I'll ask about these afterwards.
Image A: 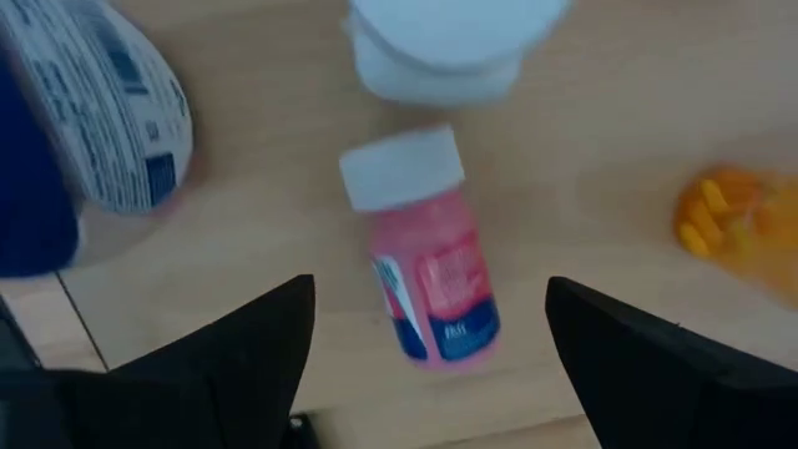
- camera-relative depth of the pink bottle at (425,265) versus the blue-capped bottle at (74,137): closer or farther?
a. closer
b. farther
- b
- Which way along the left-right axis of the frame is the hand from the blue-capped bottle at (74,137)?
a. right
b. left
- a
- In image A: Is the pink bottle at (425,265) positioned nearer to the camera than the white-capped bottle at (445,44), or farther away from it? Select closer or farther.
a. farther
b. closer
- a
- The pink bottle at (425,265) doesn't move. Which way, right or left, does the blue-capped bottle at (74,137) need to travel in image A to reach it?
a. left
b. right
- b
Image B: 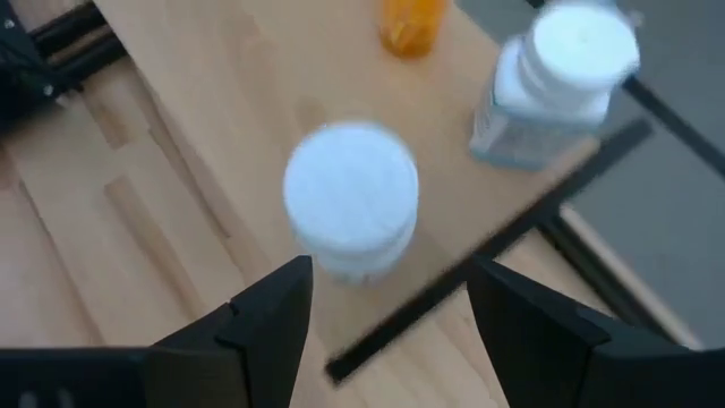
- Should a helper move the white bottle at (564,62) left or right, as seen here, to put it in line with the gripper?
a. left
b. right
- a
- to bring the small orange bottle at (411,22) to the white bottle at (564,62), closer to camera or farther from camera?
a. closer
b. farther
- a
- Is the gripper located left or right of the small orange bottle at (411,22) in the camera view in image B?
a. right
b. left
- b
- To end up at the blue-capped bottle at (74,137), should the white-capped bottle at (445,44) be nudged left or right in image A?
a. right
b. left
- b
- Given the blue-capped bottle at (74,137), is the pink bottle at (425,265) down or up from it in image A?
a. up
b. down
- b
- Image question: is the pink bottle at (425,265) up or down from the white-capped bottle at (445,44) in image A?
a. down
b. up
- a
